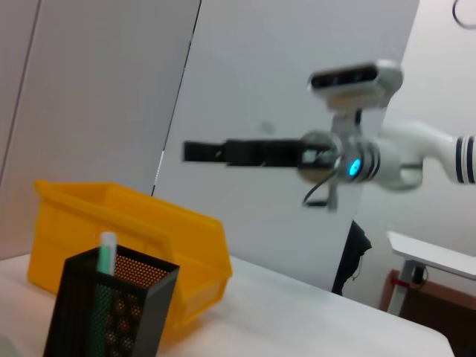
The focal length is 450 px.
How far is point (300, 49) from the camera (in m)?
0.857
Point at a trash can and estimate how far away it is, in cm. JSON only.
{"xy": [149, 230], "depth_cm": 46.5}
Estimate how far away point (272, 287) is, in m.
0.761
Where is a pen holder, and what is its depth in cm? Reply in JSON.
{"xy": [111, 305], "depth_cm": 34.2}
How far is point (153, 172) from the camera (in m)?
0.936
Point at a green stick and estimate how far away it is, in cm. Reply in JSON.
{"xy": [107, 249], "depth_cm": 38.2}
